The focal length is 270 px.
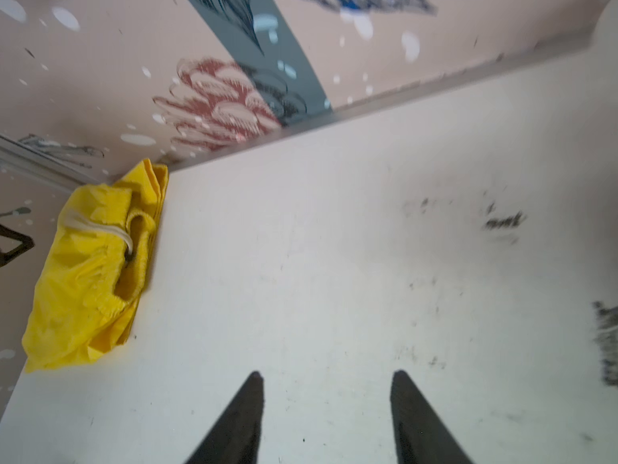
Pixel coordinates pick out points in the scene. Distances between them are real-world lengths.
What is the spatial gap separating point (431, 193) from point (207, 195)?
1.058ft

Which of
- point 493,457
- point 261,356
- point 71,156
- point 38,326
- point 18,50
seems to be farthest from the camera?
point 71,156

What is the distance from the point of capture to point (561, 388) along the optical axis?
0.155 m

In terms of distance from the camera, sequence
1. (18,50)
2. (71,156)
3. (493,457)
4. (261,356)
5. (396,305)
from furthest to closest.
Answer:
(71,156) → (18,50) → (261,356) → (396,305) → (493,457)

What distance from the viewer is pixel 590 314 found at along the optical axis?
0.519ft

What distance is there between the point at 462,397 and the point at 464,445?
2.6 cm

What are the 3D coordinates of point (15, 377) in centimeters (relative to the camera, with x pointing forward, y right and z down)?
(57.7, -57.6, 26.9)

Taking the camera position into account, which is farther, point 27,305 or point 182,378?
point 27,305

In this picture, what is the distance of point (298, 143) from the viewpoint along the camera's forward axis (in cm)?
35.5

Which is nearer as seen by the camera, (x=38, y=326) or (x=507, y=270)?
(x=507, y=270)

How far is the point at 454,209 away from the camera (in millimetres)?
223

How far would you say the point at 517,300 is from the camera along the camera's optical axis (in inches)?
7.10

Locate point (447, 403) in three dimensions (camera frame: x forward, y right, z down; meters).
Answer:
(0.183, 0.098, 0.113)

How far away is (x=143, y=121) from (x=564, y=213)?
1.847 feet

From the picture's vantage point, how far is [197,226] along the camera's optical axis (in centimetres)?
40.7

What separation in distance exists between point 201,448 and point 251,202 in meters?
0.313

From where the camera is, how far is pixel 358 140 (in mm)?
304

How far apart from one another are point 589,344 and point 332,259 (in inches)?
7.60

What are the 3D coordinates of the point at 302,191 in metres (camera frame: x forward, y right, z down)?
(0.322, -0.006, -0.045)

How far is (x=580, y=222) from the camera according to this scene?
0.575ft

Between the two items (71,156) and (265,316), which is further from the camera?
(71,156)

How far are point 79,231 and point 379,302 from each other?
0.525 metres

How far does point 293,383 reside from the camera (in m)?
0.248
